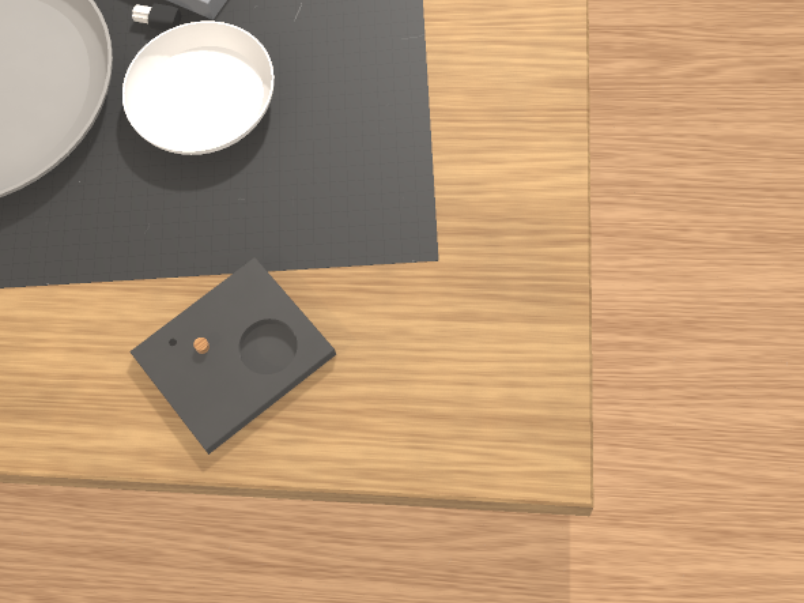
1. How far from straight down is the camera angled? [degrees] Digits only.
23
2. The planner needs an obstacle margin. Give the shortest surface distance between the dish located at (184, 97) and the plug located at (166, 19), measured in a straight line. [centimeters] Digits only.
1.5
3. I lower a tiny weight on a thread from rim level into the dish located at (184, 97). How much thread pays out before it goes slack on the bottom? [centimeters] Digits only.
1.7
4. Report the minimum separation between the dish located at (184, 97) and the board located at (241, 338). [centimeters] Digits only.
9.2
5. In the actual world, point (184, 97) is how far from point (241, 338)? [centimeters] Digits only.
21.2
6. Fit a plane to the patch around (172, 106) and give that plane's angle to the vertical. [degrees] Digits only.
90
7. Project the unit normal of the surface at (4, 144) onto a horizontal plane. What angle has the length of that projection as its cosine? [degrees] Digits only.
90
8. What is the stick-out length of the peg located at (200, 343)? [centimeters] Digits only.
0.6
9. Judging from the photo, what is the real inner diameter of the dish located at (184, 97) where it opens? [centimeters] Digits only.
11.5
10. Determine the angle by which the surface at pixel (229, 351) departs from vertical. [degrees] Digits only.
90
